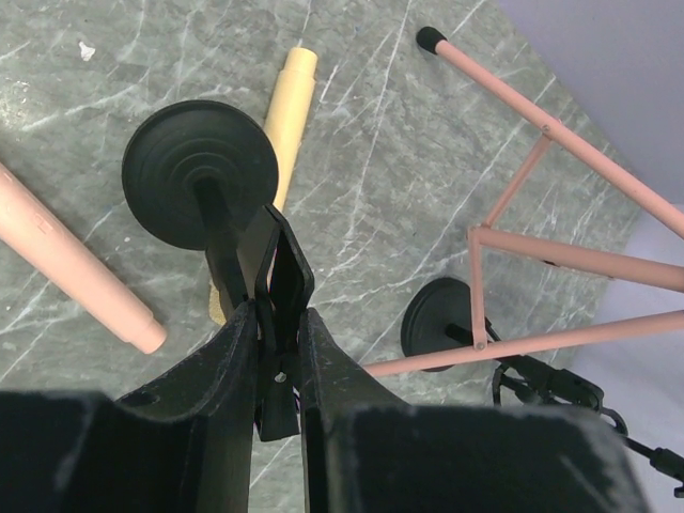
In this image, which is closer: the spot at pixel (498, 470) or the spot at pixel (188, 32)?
The spot at pixel (498, 470).
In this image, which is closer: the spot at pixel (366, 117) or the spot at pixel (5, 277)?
The spot at pixel (5, 277).
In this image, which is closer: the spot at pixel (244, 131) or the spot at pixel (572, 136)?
The spot at pixel (244, 131).
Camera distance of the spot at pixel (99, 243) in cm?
33.5 cm.
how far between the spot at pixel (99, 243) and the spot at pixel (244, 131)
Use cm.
14.1 cm.
